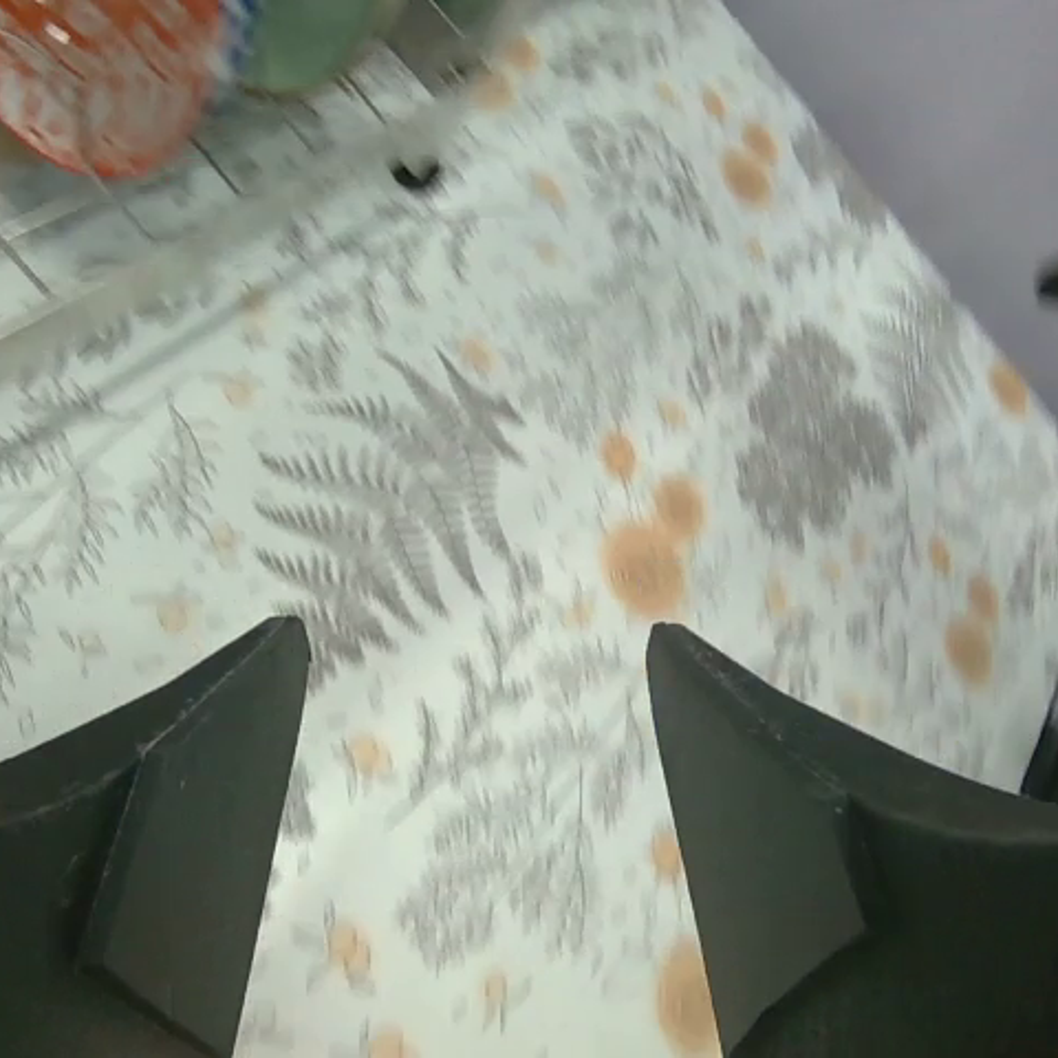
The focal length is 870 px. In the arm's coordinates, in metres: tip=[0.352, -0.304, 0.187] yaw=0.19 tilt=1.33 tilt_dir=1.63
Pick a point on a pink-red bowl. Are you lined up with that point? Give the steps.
Pink-red bowl: pixel (93, 78)
Going straight down, the gripper lands at: (244, 774)
Error right in the image ≈ -0.089 m
Error up in the image ≈ 0.200 m
Image right, in the arm's axes = (cos(yaw), sin(yaw)) = (cos(0.19), sin(0.19)) = (0.982, 0.189)
Image up, in the arm's axes = (-sin(yaw), cos(yaw)) = (-0.189, 0.982)
Move = error right · image right + error up · image up = -0.089 · (0.982, 0.189) + 0.200 · (-0.189, 0.982) = (-0.125, 0.180) m
New position = tip + move = (0.352, -0.304) + (-0.125, 0.180) = (0.227, -0.124) m
Length of the move = √((-0.125)² + 0.180²) = 0.219 m
Lined up (within 0.02 m)? 0.219 ≥ 0.02, so no
